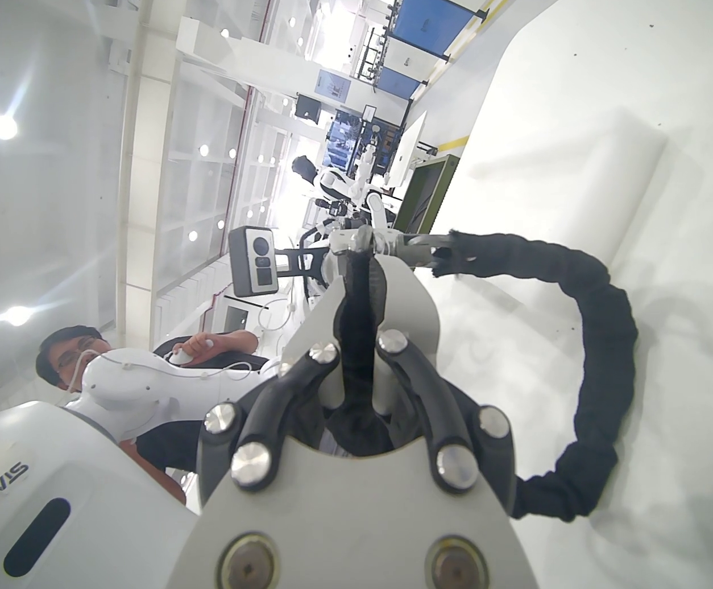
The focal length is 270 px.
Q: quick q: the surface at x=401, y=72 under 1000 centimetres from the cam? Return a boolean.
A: True
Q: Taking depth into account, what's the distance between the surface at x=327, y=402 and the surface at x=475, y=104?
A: 361 centimetres.
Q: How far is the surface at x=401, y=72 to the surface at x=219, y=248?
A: 511 centimetres.
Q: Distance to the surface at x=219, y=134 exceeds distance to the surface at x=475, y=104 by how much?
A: 193 centimetres.
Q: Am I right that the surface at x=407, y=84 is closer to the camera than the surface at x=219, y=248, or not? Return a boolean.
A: True
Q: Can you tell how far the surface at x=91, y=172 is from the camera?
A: 288 centimetres.
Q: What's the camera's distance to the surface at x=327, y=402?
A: 9 centimetres.
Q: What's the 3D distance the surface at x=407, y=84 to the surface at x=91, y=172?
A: 534 centimetres.
